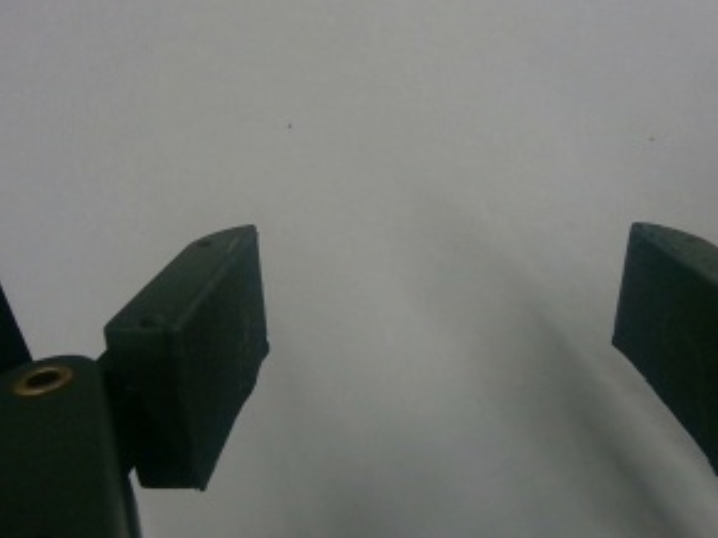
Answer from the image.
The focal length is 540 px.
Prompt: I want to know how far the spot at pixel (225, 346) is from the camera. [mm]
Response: 87 millimeters.

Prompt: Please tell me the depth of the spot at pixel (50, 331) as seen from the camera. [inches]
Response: 7.2 inches.

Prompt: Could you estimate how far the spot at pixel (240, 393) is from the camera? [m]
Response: 0.092 meters.

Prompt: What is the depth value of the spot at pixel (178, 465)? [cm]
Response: 7.8 centimeters.

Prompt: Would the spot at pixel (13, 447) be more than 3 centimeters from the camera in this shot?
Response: Yes.

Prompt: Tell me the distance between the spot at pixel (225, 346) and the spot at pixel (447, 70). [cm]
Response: 12.3 centimeters.

